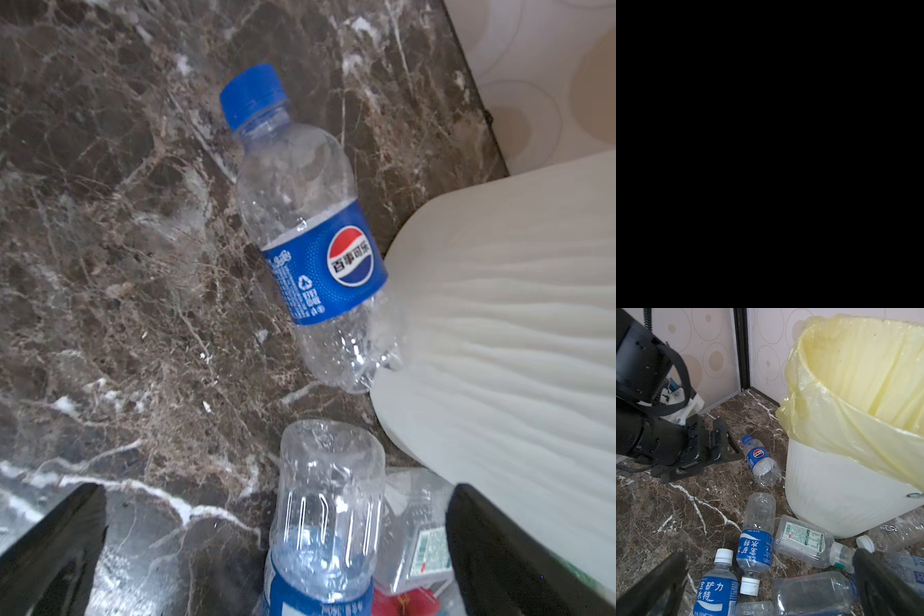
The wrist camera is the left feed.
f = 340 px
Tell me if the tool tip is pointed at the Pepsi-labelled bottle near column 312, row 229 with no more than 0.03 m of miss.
No
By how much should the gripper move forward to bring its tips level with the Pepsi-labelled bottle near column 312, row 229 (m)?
0.094 m
